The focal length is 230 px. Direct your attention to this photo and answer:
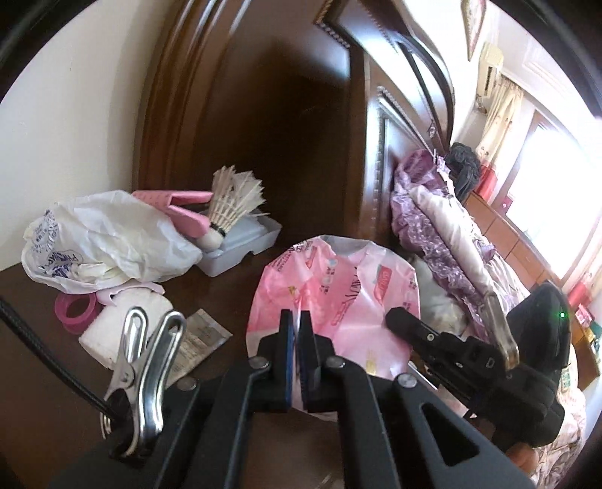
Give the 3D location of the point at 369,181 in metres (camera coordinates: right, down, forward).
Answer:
(0.085, -0.083, 0.242)

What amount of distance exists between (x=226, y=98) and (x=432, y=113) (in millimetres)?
914

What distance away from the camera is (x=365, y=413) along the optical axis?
0.166ft

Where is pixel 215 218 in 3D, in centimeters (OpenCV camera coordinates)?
(-7.7, -3.6, 21.5)

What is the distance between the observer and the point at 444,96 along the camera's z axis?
63.2 centimetres

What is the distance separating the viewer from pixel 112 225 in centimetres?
13.8

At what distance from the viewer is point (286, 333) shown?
0.097 m

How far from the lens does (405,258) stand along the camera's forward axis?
36.9 cm

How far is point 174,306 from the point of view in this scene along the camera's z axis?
0.185 metres

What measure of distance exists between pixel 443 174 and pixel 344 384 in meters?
1.131

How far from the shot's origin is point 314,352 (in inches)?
3.34

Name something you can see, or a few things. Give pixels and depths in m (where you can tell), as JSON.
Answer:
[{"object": "pale grey plastic tray", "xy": [240, 245], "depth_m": 0.248}, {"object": "carved dark wooden headboard", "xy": [285, 124], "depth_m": 0.252}, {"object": "white paper roll", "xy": [105, 330], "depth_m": 0.124}, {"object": "sunlit window", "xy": [542, 210]}, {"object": "white feather shuttlecock", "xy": [229, 210], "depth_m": 0.222}, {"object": "crinkled pink printed plastic bag", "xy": [334, 296]}]

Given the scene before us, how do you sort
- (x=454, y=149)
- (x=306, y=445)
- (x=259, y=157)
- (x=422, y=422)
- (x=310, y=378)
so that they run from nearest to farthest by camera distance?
(x=422, y=422)
(x=310, y=378)
(x=306, y=445)
(x=259, y=157)
(x=454, y=149)

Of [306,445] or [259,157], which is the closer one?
[306,445]

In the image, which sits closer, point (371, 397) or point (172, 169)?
point (371, 397)

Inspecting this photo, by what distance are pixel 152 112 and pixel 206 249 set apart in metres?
0.144

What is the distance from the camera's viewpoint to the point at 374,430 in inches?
1.74
